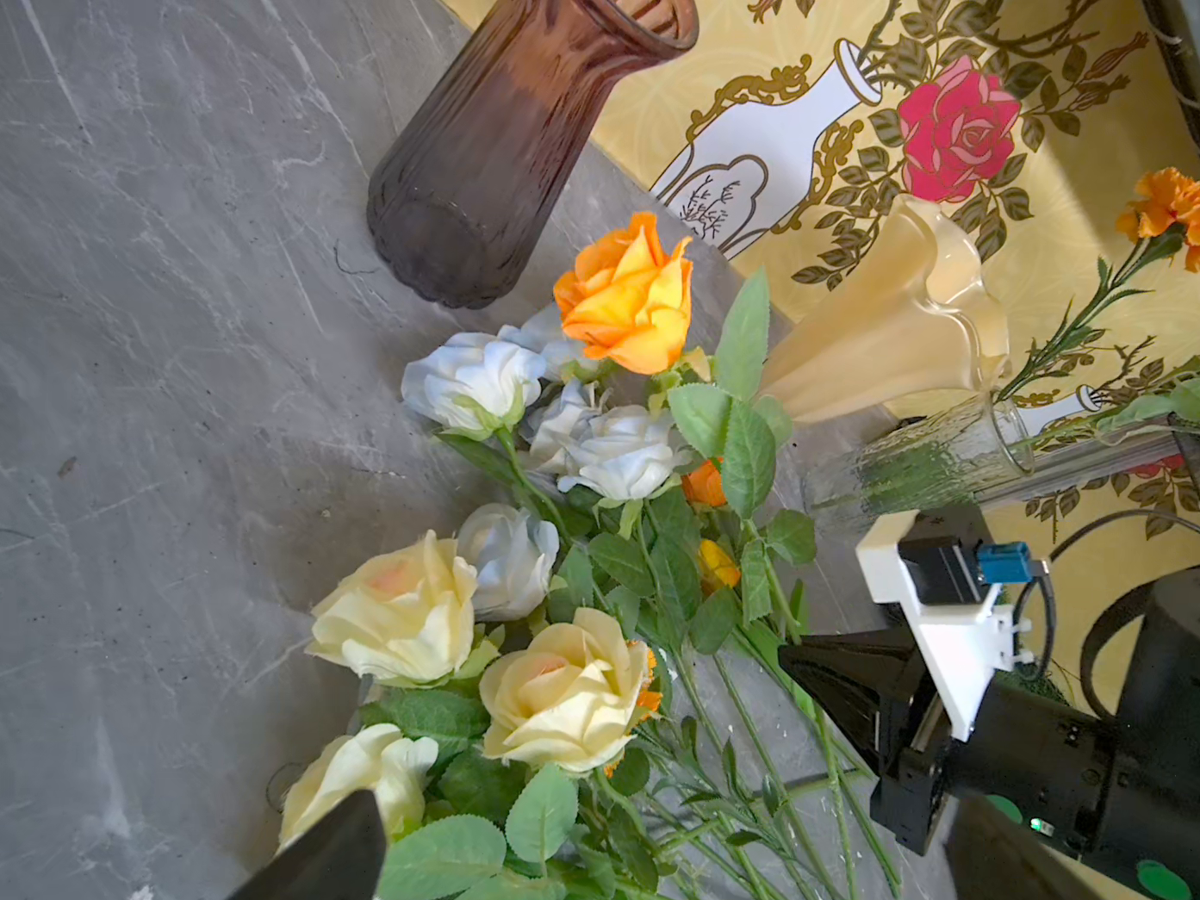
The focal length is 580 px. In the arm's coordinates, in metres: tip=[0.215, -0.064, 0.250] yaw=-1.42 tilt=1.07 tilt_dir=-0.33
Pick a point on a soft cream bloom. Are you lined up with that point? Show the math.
Soft cream bloom: pixel (562, 691)
Where the gripper would land if lowered straight down: (316, 795)
Error right in the image ≈ 0.069 m
Error up in the image ≈ 0.039 m
Image right, in the arm's axes = (cos(yaw), sin(yaw)) = (cos(-1.42), sin(-1.42)) = (0.150, -0.989)
Image up, in the arm's axes = (-sin(yaw), cos(yaw)) = (0.989, 0.150)
Move = error right × image right + error up × image up = 0.069 × (0.150, -0.989) + 0.039 × (0.989, 0.150) = (0.049, -0.062) m
New position = tip + move = (0.215, -0.064) + (0.049, -0.062) = (0.264, -0.126) m
Distance to move = √(0.049² + (-0.062)²) = 0.079 m
Lined up (within 0.02 m)? 0.079 ≥ 0.02, so no
